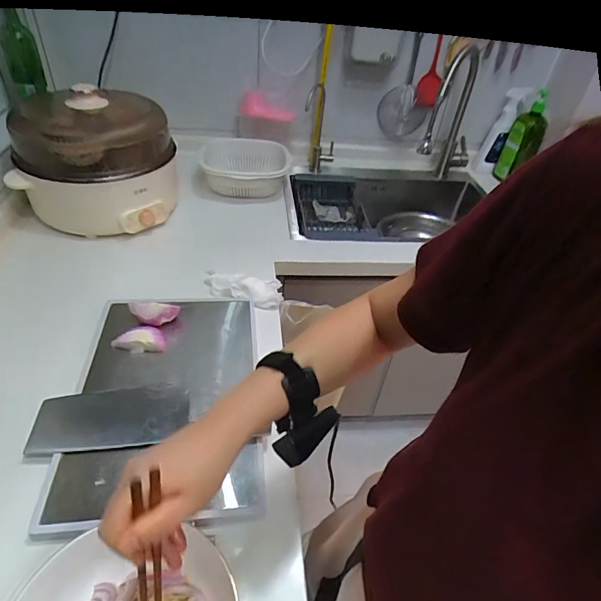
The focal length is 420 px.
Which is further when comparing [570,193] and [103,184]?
[103,184]

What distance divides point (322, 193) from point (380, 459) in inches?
36.51

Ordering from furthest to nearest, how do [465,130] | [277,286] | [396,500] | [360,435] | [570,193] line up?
1. [360,435]
2. [465,130]
3. [277,286]
4. [396,500]
5. [570,193]

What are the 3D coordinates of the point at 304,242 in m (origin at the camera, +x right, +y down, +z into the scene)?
(0.009, -0.144, 1.039)

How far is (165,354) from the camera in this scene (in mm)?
696

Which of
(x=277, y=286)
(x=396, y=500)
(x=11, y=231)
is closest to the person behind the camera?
(x=396, y=500)

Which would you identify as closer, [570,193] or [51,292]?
[570,193]

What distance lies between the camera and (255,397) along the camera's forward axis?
368mm

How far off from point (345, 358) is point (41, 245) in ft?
3.119

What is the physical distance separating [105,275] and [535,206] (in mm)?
1088

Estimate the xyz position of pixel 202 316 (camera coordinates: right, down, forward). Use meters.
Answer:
(-0.183, 0.030, 0.773)

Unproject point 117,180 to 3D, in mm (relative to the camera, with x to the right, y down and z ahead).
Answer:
(-411, -268, 933)

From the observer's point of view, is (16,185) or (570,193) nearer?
(570,193)

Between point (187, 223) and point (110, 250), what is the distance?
0.206 meters

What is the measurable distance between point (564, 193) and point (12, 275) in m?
1.213

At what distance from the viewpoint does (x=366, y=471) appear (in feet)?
4.733

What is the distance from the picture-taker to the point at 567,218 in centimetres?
28.4

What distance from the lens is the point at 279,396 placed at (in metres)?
0.373

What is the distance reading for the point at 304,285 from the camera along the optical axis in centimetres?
101.2

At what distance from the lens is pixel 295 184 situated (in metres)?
1.191

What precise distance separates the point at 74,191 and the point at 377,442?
1.225 metres

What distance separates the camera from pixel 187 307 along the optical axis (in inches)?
30.55

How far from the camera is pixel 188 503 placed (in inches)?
12.24
